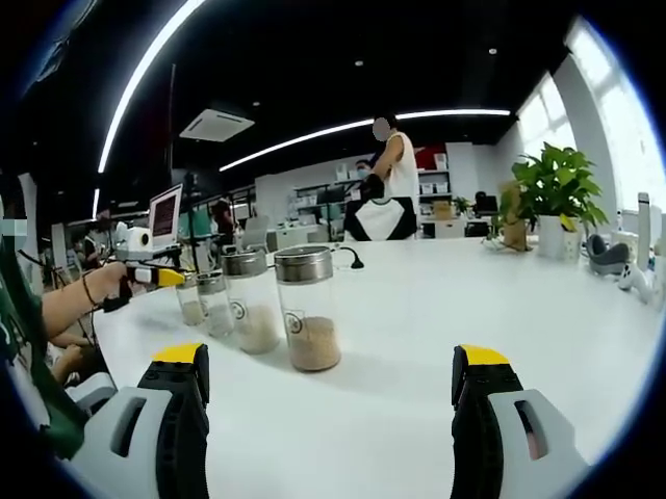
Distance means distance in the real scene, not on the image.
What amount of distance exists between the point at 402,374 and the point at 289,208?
19.310 ft

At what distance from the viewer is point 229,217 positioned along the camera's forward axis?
3.523 m

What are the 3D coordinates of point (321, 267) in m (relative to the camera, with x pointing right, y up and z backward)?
(-0.008, -0.016, -0.192)

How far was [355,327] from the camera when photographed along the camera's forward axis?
290mm

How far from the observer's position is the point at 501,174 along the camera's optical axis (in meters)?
3.773

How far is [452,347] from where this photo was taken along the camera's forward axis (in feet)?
0.667

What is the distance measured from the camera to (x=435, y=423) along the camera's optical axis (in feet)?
0.361

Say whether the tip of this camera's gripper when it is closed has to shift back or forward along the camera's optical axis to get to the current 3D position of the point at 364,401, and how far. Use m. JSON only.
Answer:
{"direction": "forward", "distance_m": 0.023}

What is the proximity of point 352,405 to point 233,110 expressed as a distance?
3.372 m

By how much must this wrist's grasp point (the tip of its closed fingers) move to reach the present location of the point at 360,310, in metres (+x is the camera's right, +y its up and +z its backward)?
(0.038, -0.045, -0.218)

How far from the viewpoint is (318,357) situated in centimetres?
19.8

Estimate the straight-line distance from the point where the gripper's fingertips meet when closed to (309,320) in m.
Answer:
0.073

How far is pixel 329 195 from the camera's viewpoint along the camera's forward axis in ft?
13.828

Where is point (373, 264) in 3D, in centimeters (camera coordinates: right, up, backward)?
(13.0, -4.7, -65.4)

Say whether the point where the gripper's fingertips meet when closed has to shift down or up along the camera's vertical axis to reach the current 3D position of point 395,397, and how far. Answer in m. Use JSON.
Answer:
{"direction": "down", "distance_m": 0.072}

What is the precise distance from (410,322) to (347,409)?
17.0 centimetres

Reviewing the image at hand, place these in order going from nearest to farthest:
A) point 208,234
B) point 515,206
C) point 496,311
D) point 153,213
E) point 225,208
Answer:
point 496,311 → point 515,206 → point 153,213 → point 208,234 → point 225,208

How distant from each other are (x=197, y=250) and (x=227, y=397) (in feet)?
7.436

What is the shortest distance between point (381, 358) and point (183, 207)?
2169 millimetres

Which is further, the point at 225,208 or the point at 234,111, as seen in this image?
the point at 225,208

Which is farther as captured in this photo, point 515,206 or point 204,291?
point 515,206

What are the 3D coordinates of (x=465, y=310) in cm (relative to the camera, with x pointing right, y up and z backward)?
(20.8, -9.4, -28.1)

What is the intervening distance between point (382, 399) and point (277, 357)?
134mm

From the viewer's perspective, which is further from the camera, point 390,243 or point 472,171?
point 472,171

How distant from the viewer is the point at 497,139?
11.409ft

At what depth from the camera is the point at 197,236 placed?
1.716 meters

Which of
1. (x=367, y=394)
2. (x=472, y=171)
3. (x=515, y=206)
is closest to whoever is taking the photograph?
(x=367, y=394)
